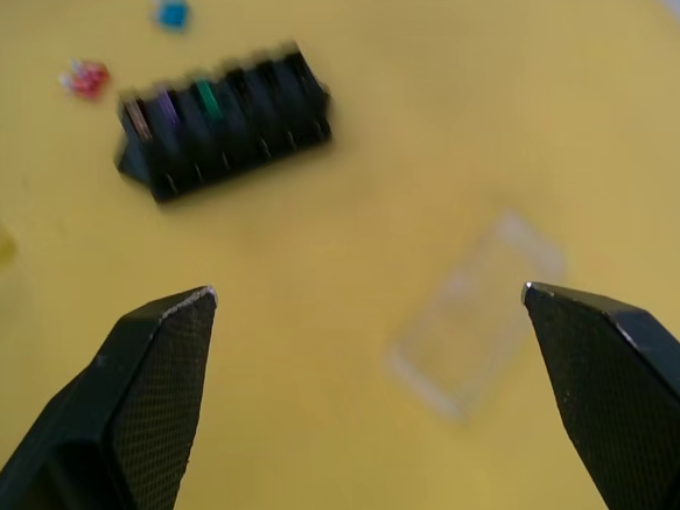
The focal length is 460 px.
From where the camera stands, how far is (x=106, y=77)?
0.751 ft

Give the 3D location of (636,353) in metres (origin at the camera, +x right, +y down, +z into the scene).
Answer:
(0.044, 0.014, 0.067)

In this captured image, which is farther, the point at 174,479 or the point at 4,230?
the point at 4,230

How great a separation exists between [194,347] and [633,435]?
0.075 m

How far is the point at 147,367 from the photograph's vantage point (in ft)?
0.212

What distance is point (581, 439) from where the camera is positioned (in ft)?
0.266

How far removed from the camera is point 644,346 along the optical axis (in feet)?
0.220

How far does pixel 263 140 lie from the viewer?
217 mm

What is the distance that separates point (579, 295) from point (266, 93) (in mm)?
173

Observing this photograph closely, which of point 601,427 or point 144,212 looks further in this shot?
point 144,212

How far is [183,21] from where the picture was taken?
248mm

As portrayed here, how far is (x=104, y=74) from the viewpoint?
229 millimetres

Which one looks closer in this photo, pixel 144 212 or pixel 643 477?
pixel 643 477

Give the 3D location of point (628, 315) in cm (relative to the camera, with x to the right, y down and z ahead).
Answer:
(4.7, 1.0, 7.3)

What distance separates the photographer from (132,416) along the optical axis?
60 millimetres
